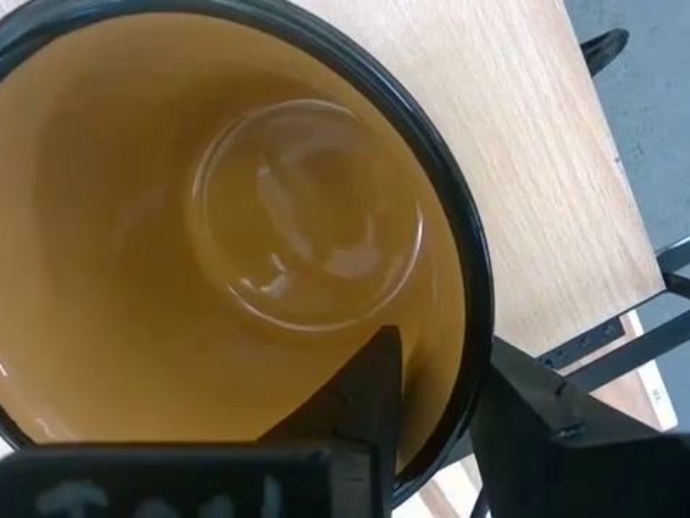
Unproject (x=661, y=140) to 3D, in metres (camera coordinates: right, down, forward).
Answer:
(0.783, -0.294, 1.086)

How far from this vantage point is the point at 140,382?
131mm

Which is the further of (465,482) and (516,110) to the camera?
(465,482)

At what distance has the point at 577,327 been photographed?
0.203m

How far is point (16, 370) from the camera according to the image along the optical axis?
0.377 ft

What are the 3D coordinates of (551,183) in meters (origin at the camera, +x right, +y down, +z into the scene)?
(0.088, -0.032, 0.191)

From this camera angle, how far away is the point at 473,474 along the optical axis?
373mm

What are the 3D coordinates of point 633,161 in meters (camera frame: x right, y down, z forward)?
(0.713, -0.240, 1.094)

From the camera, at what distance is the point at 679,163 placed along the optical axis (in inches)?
43.36

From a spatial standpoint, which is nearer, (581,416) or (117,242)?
(581,416)

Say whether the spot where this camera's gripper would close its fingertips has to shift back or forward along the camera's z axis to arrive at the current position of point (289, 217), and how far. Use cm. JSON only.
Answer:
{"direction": "forward", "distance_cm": 5.0}

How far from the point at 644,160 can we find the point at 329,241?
122.4 cm

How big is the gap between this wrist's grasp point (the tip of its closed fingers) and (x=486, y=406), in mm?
23

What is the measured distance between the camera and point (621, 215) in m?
0.194

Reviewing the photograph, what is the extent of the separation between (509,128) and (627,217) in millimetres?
67

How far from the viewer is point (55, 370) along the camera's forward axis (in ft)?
0.397

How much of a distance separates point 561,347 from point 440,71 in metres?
0.133

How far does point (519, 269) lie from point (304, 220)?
0.327 ft

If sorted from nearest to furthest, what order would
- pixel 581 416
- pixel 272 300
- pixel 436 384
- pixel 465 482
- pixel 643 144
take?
pixel 581 416 < pixel 436 384 < pixel 272 300 < pixel 465 482 < pixel 643 144

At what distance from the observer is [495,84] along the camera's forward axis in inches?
7.19

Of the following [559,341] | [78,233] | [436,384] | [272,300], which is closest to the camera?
[436,384]

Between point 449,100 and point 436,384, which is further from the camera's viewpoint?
point 449,100

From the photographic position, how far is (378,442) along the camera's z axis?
6.3 cm

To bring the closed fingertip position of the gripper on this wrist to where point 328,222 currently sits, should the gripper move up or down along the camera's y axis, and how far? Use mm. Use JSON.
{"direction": "up", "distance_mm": 31}

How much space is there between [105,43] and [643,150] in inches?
50.66

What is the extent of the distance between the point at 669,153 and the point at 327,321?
4.179 feet

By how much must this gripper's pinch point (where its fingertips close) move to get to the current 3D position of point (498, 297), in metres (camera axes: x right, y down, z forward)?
(0.048, -0.003, 0.092)
